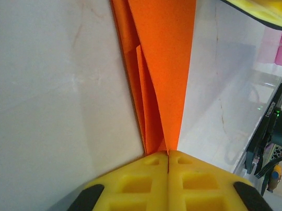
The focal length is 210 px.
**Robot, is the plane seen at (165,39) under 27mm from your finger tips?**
No

